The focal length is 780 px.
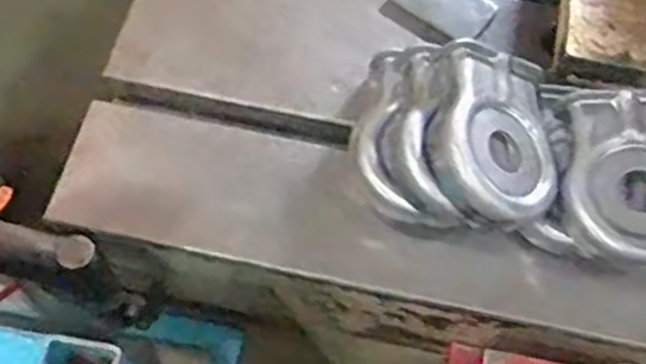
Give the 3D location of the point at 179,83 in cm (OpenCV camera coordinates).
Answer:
(-11.6, -8.0, 63.9)

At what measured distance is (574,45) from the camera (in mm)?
611

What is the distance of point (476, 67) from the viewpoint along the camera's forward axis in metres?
0.54

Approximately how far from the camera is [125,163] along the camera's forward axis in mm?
589

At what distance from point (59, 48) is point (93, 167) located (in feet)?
3.71

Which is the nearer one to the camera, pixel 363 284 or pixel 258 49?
pixel 363 284

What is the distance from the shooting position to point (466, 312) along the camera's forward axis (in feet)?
1.87

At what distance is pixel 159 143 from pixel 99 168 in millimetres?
48

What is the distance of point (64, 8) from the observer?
5.294ft

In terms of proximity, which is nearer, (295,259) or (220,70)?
(295,259)

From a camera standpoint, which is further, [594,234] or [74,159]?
[74,159]

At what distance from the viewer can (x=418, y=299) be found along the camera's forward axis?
56.7 cm

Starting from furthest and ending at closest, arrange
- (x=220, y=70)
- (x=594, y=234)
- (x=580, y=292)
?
(x=220, y=70), (x=580, y=292), (x=594, y=234)

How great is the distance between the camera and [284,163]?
0.61 metres

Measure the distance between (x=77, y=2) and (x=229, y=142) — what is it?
45.45 inches

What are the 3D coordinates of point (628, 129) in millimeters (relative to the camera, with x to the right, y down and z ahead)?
(213, -37, 540)

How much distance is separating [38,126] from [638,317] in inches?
53.32

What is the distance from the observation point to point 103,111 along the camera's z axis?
62.9 centimetres

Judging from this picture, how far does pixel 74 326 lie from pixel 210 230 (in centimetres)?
31.8

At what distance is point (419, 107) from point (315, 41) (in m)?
0.15

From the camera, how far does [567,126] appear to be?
0.57 m

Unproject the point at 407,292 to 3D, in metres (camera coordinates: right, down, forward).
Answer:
(0.062, 0.080, 0.569)

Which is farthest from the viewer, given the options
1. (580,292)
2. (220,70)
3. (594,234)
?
(220,70)
